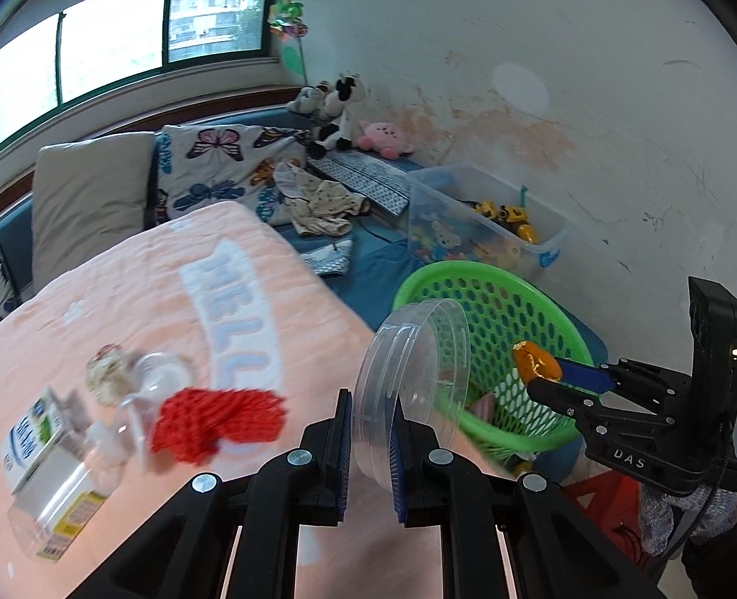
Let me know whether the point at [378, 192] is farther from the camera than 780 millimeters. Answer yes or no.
Yes.
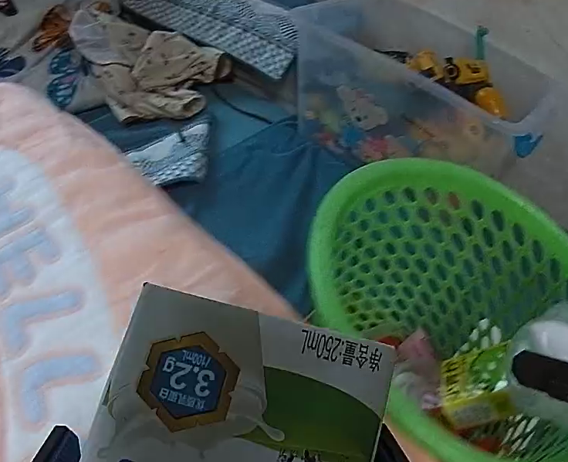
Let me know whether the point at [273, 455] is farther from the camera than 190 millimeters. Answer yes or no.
No.
